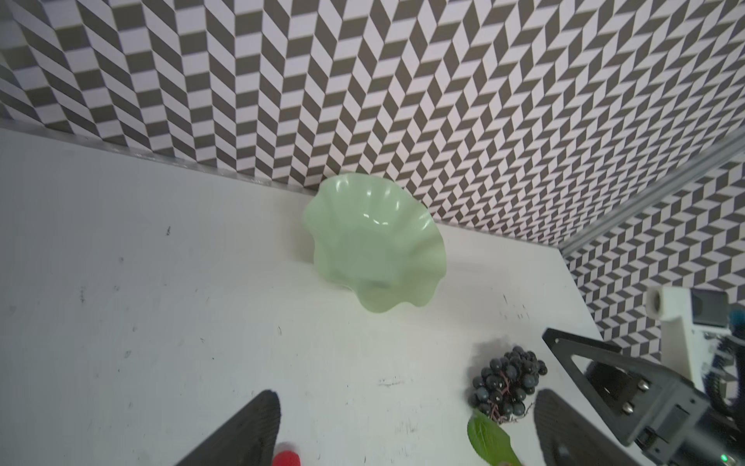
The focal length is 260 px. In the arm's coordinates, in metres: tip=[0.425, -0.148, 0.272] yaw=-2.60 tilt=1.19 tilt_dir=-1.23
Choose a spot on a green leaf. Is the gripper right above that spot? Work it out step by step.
Green leaf: at (490, 439)
Where the gripper would land: (281, 440)
Error right in the picture ≈ 0.258 m
Error up in the picture ≈ 0.007 m
Picture right, in the arm's axes = (cos(yaw), sin(yaw)) = (cos(-2.60), sin(-2.60)) = (-0.857, -0.516)
Picture up, in the arm's axes = (-sin(yaw), cos(yaw)) = (0.516, -0.857)
Move = error right × picture right + error up × picture up = 0.258 × (-0.857, -0.516) + 0.007 × (0.516, -0.857) = (-0.217, -0.139) m
Goal = tip + move = (0.425, -0.148) + (-0.217, -0.139) = (0.208, -0.287) m
Length of the move = √((-0.217)² + (-0.139)²) = 0.258 m
Lined up (within 0.02 m)? 0.258 ≥ 0.02, so no
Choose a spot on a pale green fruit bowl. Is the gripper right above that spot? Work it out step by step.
Pale green fruit bowl: at (378, 253)
Where the gripper would land: (281, 440)
Error right in the picture ≈ 0.098 m
Error up in the picture ≈ 0.246 m
Picture right, in the arm's axes = (cos(yaw), sin(yaw)) = (cos(-2.60), sin(-2.60)) = (-0.857, -0.516)
Picture up, in the arm's axes = (-sin(yaw), cos(yaw)) = (0.516, -0.857)
Move = error right × picture right + error up × picture up = 0.098 × (-0.857, -0.516) + 0.246 × (0.516, -0.857) = (0.043, -0.261) m
Goal = tip + move = (0.425, -0.148) + (0.043, -0.261) = (0.468, -0.409) m
Length of the move = √(0.043² + (-0.261)²) = 0.265 m
Lined up (within 0.02 m)? 0.265 ≥ 0.02, so no
